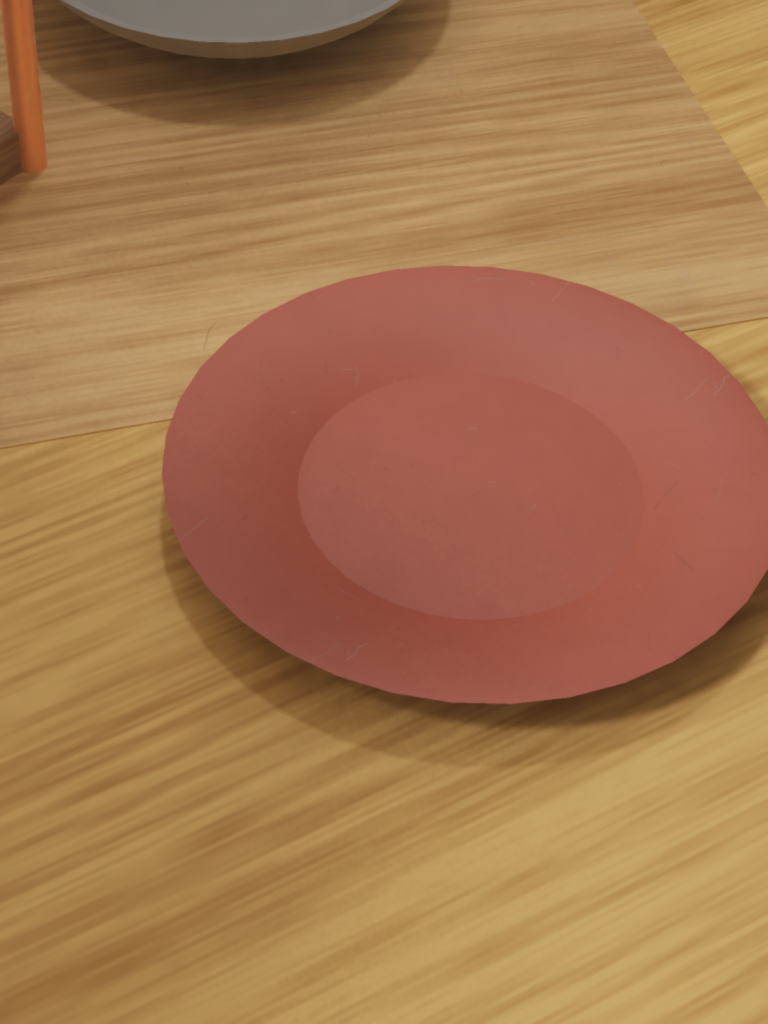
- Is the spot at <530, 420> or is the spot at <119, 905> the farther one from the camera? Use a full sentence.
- Between the spot at <530, 420> and the spot at <119, 905>, the more distant from the lens is the spot at <530, 420>.
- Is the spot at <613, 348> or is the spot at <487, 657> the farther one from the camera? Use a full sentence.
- Between the spot at <613, 348> and the spot at <487, 657>, the more distant from the lens is the spot at <613, 348>.
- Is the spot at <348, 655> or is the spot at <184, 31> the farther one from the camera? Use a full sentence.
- Between the spot at <348, 655> and the spot at <184, 31>, the more distant from the lens is the spot at <184, 31>.
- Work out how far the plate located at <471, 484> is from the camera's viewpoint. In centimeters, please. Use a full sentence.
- From the viewpoint of this photo, the plate located at <471, 484> is 63.3 cm away.
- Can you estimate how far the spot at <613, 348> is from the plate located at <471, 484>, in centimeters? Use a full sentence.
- The real-world distance between the plate located at <471, 484> and the spot at <613, 348> is approximately 6.9 cm.
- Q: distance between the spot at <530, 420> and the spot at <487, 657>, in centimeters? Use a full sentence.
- The 3D distance between the spot at <530, 420> and the spot at <487, 657> comes to 10.1 cm.
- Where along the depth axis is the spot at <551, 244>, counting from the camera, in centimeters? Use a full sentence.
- The range from the camera to the spot at <551, 244> is 71.8 cm.
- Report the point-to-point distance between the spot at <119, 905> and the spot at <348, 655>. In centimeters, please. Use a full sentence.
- Measured point to point, the spot at <119, 905> and the spot at <348, 655> are 8.9 cm apart.
